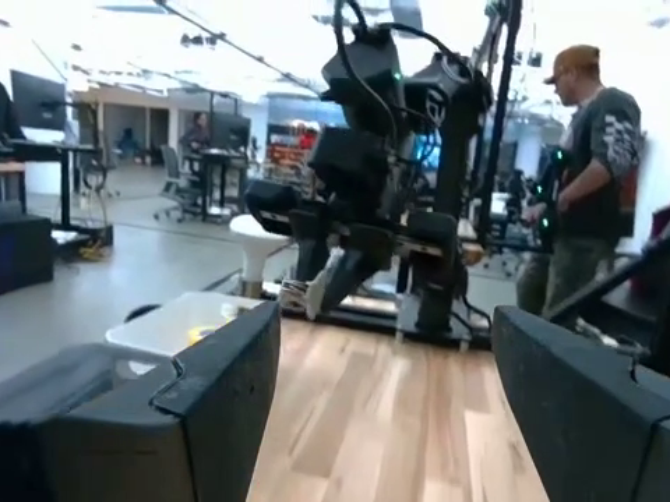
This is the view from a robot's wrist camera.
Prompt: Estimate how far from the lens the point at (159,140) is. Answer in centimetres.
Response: About 526.4 cm from the camera.

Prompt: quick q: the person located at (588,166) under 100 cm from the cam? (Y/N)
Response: N.

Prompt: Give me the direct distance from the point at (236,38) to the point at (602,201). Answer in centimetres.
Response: Close to 410.1 cm.

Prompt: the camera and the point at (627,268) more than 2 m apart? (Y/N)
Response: N.

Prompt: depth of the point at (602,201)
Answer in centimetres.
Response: Maybe 189.0 cm.

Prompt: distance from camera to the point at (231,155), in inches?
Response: Roughly 205.6 in.

